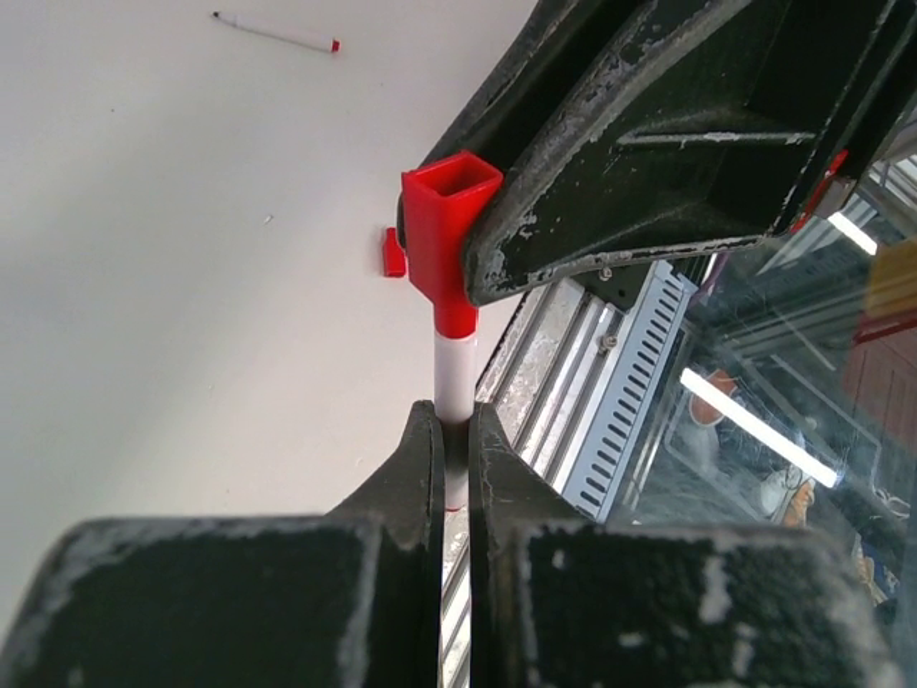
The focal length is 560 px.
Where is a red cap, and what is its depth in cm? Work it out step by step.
Pixel: (447, 192)
Opposite edges: (452, 156), (452, 337)
Apparent size = 337 - 156 = 181 px
True size ~ 3.4 cm
Depth = focal length * true size / apparent size = 560 * 3.4 / 181 = 10.5 cm
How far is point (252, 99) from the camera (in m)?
0.382
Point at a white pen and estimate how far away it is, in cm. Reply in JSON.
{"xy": [301, 36], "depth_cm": 40.6}
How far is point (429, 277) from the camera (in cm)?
10.3
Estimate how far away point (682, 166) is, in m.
0.116
